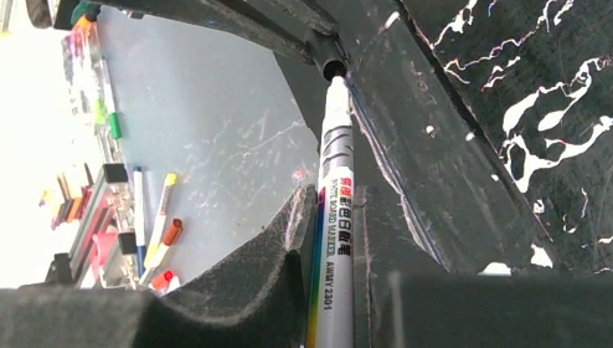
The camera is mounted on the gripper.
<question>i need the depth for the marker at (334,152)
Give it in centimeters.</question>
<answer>around 16 centimeters</answer>
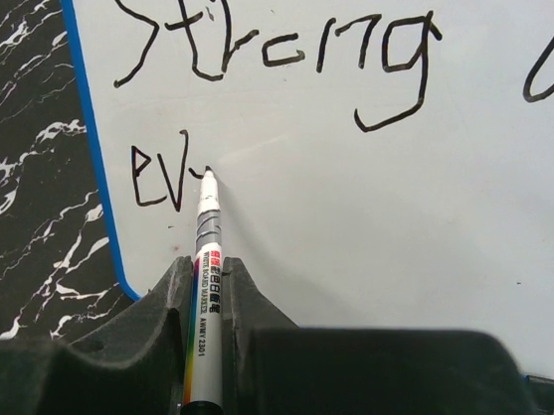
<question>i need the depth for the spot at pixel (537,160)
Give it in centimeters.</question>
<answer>around 17 centimeters</answer>
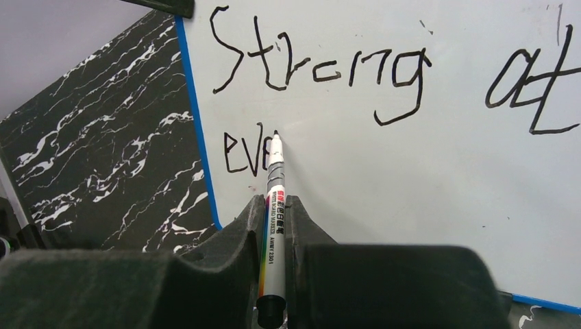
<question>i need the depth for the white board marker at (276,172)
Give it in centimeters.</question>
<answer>around 17 centimeters</answer>
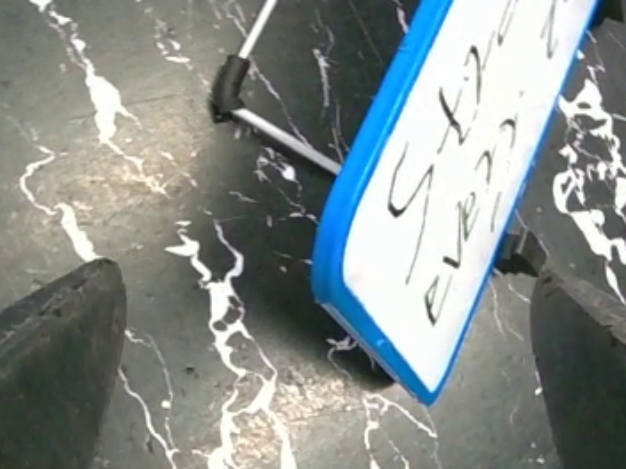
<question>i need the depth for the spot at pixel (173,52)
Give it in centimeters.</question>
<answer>around 33 centimeters</answer>
